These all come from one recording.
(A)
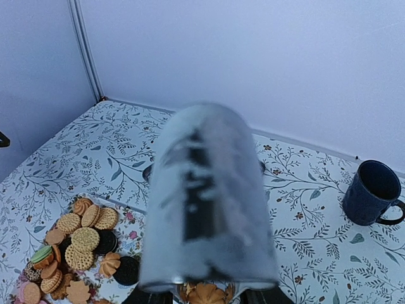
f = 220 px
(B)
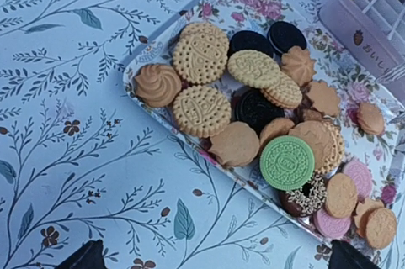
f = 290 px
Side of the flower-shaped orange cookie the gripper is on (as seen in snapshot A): right
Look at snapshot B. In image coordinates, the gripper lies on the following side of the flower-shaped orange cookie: left.
